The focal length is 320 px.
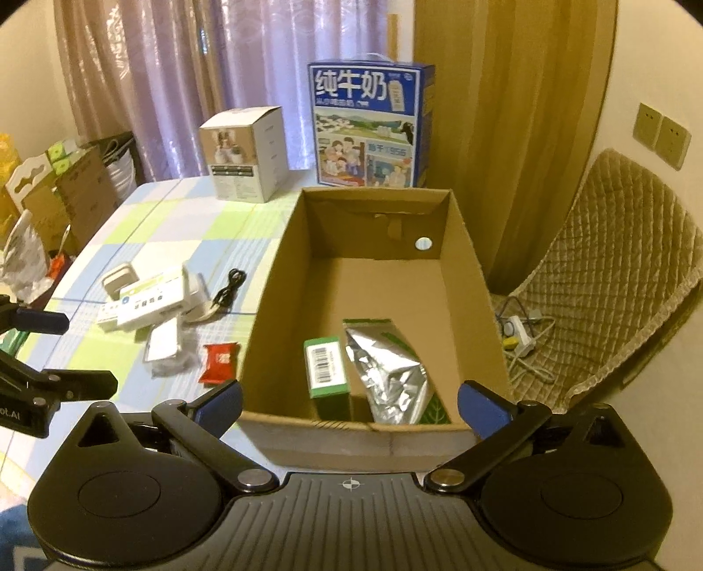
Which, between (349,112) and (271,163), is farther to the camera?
(271,163)

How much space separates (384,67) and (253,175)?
12.91 inches

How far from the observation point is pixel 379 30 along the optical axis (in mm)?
1032

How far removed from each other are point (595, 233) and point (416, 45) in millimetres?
569

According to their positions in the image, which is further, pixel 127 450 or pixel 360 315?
pixel 360 315

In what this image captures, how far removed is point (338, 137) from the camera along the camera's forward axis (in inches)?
23.39

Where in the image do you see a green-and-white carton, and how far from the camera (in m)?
[327,366], 0.260 m

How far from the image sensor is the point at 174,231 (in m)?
0.610

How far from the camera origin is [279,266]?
350 mm

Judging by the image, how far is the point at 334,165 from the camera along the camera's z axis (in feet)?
2.124

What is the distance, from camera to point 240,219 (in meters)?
0.620

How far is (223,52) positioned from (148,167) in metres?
0.775

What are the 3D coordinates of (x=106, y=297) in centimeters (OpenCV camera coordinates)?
(-44.5, -1.3, 49.3)

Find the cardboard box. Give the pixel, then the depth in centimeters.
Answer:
(377, 280), 48.8 centimeters

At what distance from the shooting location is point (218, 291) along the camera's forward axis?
1.521 feet

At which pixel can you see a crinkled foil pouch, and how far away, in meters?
[389, 374], 0.338 meters

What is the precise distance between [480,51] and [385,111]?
0.939 ft

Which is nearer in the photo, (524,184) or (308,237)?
(308,237)

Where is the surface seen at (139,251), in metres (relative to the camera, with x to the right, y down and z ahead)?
(-0.426, -0.108, 0.575)

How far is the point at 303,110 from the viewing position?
1.356 metres
